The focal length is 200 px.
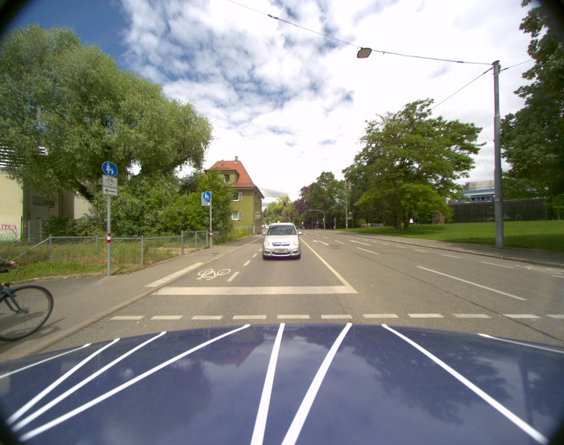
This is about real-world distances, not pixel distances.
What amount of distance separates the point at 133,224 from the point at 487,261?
21.3 m

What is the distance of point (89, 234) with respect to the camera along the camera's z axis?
16.0 meters

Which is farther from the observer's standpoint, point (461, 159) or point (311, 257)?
point (461, 159)

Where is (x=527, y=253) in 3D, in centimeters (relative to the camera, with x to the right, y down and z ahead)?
(1115, 132, 903)

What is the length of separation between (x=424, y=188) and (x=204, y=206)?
70.1 feet

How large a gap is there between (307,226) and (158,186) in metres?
65.9

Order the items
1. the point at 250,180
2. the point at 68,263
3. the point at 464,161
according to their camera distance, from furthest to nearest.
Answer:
the point at 250,180
the point at 464,161
the point at 68,263

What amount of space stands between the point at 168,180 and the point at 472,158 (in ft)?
112

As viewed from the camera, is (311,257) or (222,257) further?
(222,257)

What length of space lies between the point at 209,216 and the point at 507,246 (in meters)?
18.6

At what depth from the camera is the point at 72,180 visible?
50.9 ft

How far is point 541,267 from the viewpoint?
693cm

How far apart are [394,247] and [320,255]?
624cm

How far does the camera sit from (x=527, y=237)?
13804mm

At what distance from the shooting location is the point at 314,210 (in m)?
68.1

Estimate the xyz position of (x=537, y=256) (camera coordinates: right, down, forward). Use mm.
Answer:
(10800, 1338, 8405)

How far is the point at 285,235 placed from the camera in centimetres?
935

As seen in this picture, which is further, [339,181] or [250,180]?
[339,181]

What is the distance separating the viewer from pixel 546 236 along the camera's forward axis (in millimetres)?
13509

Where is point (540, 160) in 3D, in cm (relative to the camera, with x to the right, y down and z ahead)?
(994, -248, 765)

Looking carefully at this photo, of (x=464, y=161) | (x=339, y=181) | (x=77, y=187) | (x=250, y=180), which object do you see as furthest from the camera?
(x=339, y=181)

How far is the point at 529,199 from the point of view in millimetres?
36083

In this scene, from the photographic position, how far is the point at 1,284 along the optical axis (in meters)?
2.41
